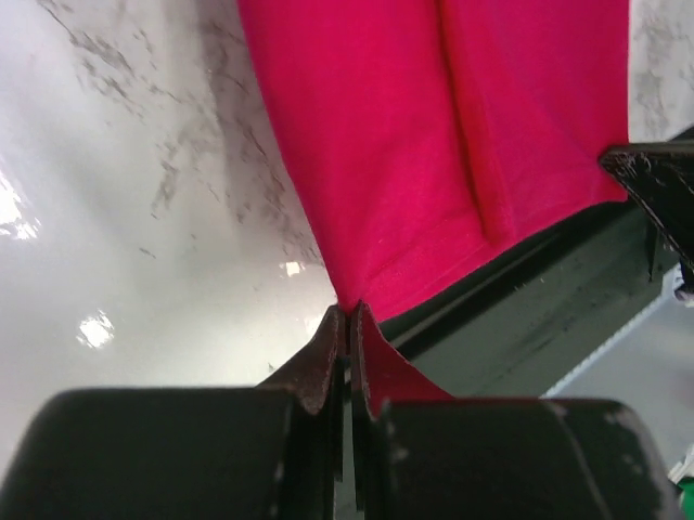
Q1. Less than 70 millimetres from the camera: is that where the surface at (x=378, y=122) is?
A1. no

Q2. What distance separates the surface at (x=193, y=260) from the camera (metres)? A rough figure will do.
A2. 0.16

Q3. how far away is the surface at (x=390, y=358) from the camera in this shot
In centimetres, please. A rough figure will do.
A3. 10

